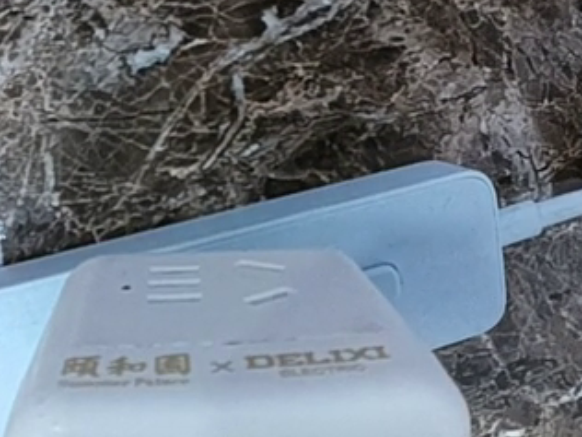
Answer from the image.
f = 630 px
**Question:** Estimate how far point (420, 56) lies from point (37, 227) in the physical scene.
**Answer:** 113 mm

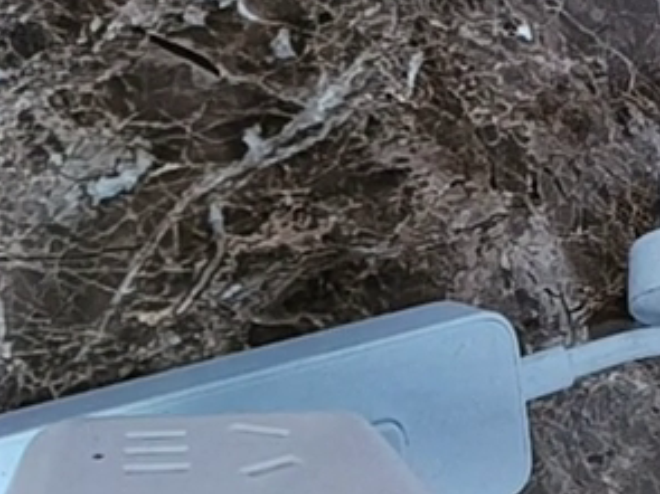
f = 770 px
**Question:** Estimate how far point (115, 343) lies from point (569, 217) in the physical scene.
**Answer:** 115 mm

